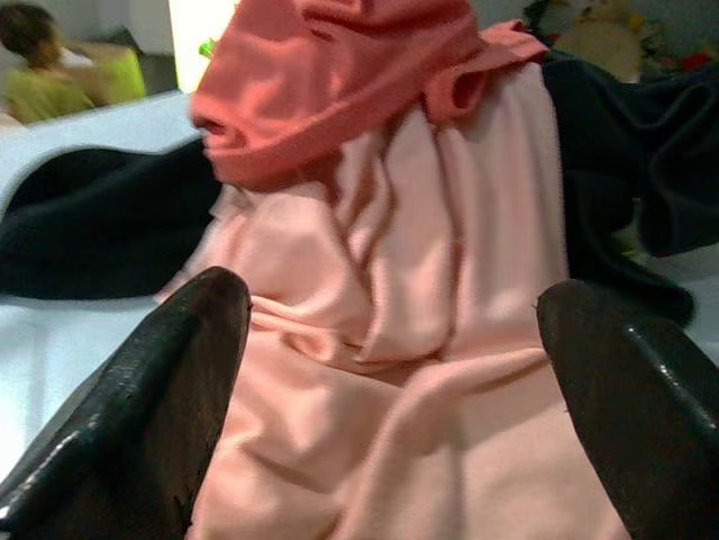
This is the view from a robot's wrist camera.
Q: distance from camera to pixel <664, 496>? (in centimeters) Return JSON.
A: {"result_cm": 6.7}
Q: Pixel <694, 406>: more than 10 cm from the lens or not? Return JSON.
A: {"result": false}
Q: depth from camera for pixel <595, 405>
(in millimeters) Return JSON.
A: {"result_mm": 82}
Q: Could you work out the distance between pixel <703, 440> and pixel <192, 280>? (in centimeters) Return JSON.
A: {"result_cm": 8.6}
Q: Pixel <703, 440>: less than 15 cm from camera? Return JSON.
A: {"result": true}
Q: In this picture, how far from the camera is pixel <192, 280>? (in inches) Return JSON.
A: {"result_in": 3.6}
